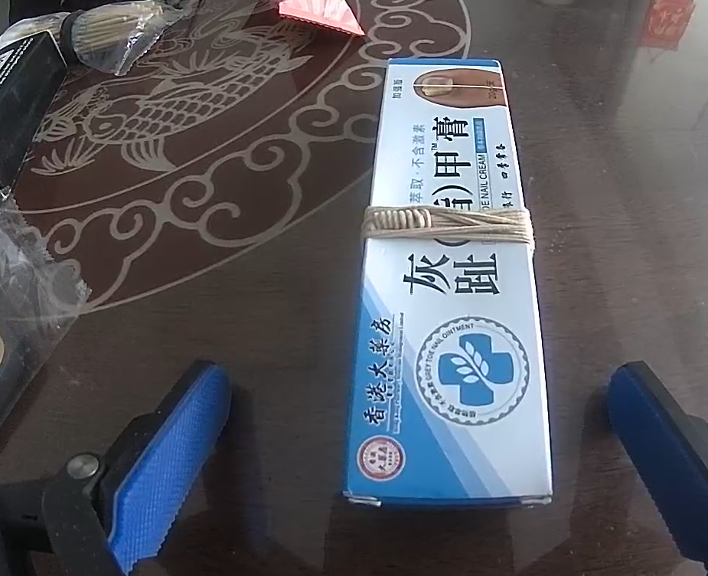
The z-distance from the camera to the spot at pixel <58, 282> is six inches.
Of the spot at pixel <132, 510> and the spot at pixel <536, 83>, the more remote from the camera is the spot at pixel <536, 83>.
The range from the camera to the spot at pixel <74, 90> is eight inches.
The spot at pixel <449, 145> lies at a distance from the spot at pixel <616, 91> of about four inches.
As far as I can tell, the spot at pixel <616, 91> is seven inches from the camera.
The camera is separated from the spot at pixel <510, 219> by four inches.
